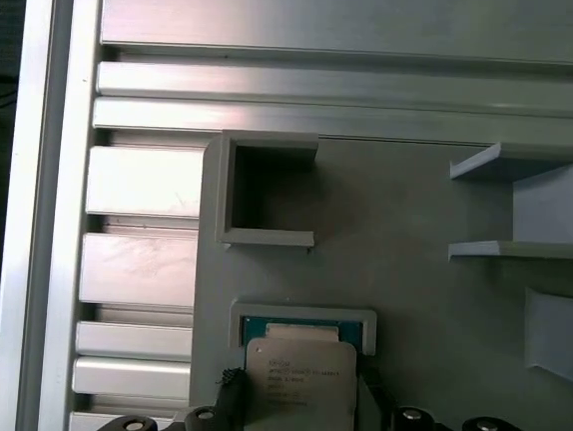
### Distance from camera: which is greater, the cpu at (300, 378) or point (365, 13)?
point (365, 13)

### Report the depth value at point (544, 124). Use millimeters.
approx. 181 millimeters

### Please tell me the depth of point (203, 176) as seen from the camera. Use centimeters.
approx. 17.4 centimeters

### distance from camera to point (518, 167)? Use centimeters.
approx. 14.8 centimeters

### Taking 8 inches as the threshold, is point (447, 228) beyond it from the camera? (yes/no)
no

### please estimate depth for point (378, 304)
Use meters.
approx. 0.168 meters

